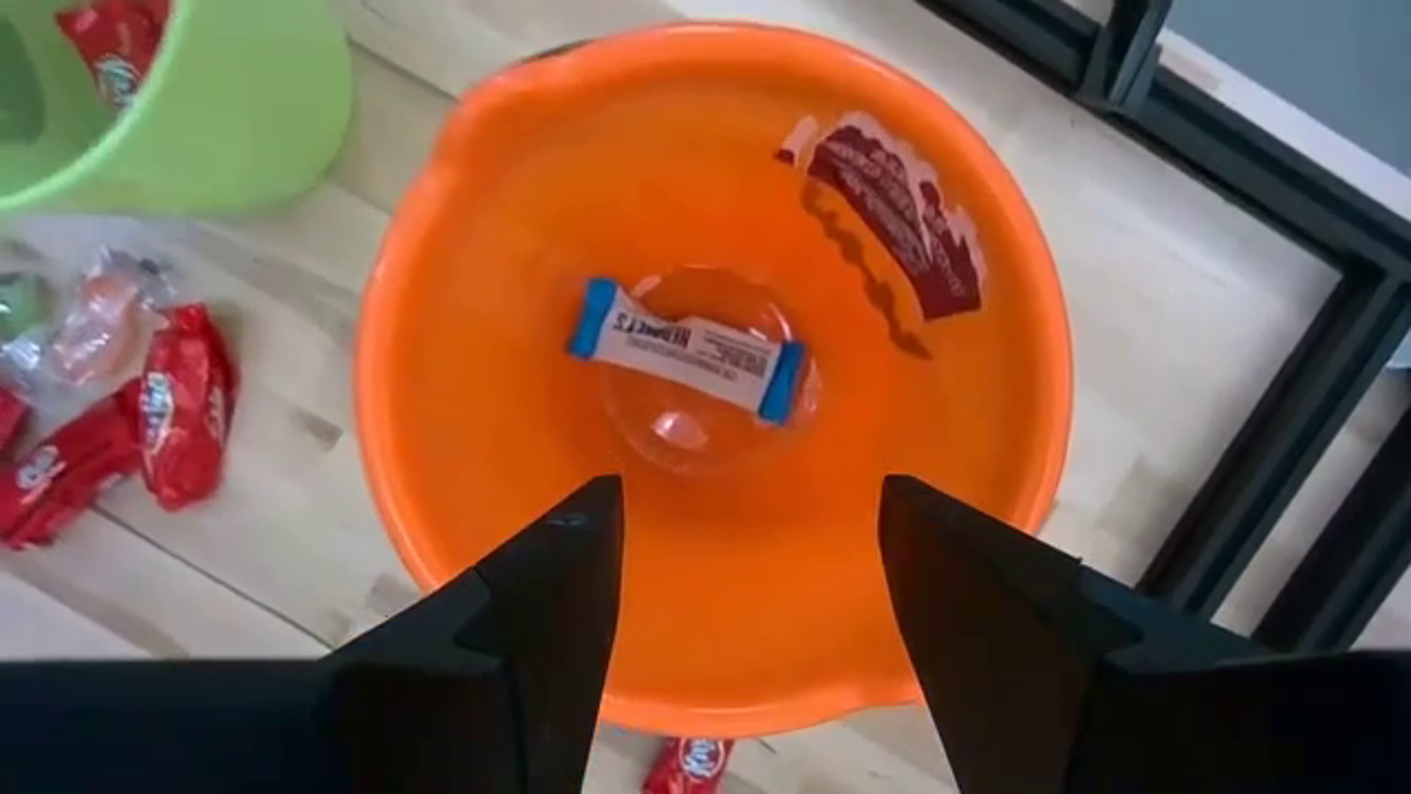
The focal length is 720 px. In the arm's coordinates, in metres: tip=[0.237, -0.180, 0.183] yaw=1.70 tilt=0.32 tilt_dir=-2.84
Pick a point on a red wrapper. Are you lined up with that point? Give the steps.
Red wrapper: pixel (896, 210)
Spot straight below the gripper: (754, 420)
Gap right in the image ≈ 0.038 m
Gap up in the image ≈ 0.066 m
Image right, in the arm's axes = (cos(yaw), sin(yaw)) = (cos(1.70), sin(1.70)) = (-0.129, 0.992)
Image up, in the arm's axes = (-sin(yaw), cos(yaw)) = (-0.992, -0.129)
Move = gap right × image right + gap up × image up = 0.038 × (-0.129, 0.992) + 0.066 × (-0.992, -0.129) = (-0.070, 0.029) m
New position = tip + move = (0.237, -0.180) + (-0.070, 0.029) = (0.167, -0.151) m
Length of the move = √((-0.070)² + 0.029²) = 0.076 m
Lined up (within 0.02 m)? 0.076 ≥ 0.02, so no
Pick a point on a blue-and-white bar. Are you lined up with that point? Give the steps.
Blue-and-white bar: pixel (688, 349)
Spot straight below the gripper: (754, 420)
Gap right in the image ≈ -0.027 m
Gap up in the image ≈ 0.029 m
Image right, in the arm's axes = (cos(yaw), sin(yaw)) = (cos(1.70), sin(1.70)) = (-0.129, 0.992)
Image up, in the arm's axes = (-sin(yaw), cos(yaw)) = (-0.992, -0.129)
Move = gap right × image right + gap up × image up = -0.027 × (-0.129, 0.992) + 0.029 × (-0.992, -0.129) = (-0.025, -0.031) m
New position = tip + move = (0.237, -0.180) + (-0.025, -0.031) = (0.212, -0.211) m
Length of the move = √((-0.025)² + (-0.031)²) = 0.040 m
Lined up (within 0.02 m)? 0.040 ≥ 0.02, so no
